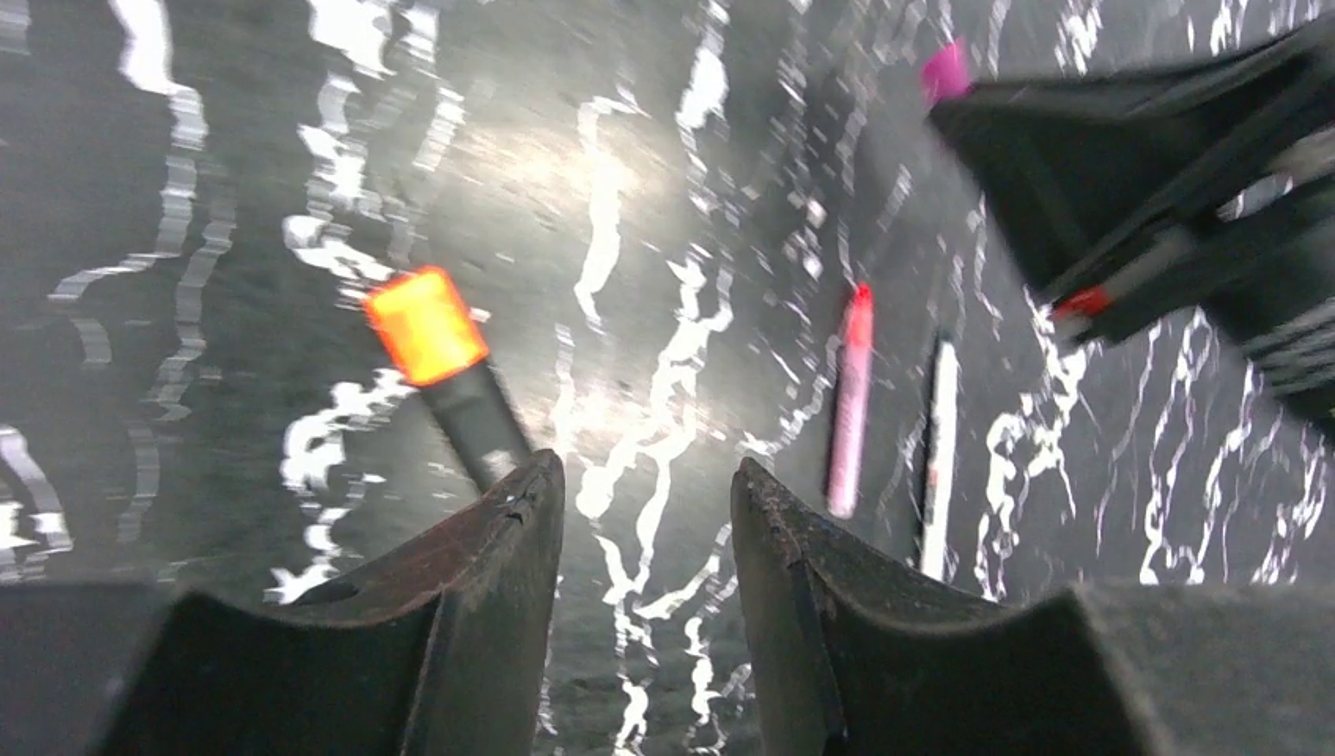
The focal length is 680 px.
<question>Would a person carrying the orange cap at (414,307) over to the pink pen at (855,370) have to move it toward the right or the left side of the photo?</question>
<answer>Right.</answer>
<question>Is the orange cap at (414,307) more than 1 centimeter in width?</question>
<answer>Yes.</answer>
